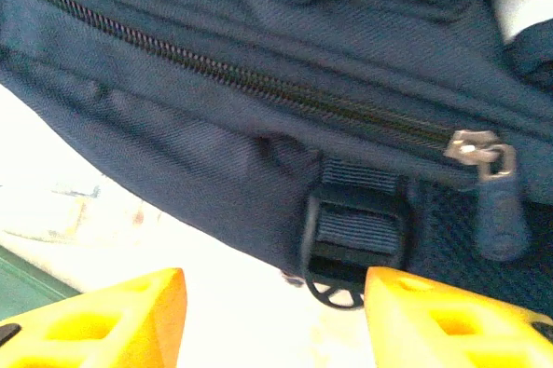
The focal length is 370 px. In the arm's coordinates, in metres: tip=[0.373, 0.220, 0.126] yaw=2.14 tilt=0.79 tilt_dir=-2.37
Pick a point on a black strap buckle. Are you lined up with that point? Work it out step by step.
Black strap buckle: pixel (353, 229)
Where the gripper would land if it went straight down: (293, 283)
Error right in the image ≈ 0.020 m
Error up in the image ≈ 0.017 m
Image right, in the arm's axes = (cos(yaw), sin(yaw)) = (cos(2.14), sin(2.14)) = (-0.539, 0.842)
Image up, in the arm's axes = (-sin(yaw), cos(yaw)) = (-0.842, -0.539)
Move = error right * image right + error up * image up = 0.020 * (-0.539, 0.842) + 0.017 * (-0.842, -0.539) = (-0.025, 0.008) m
Target = tip + move = (0.373, 0.220) + (-0.025, 0.008) = (0.348, 0.228) m
Distance to move = sqrt((-0.025)^2 + 0.008^2) = 0.026 m
Lined up (within 0.02 m)? 0.026 >= 0.02, so no
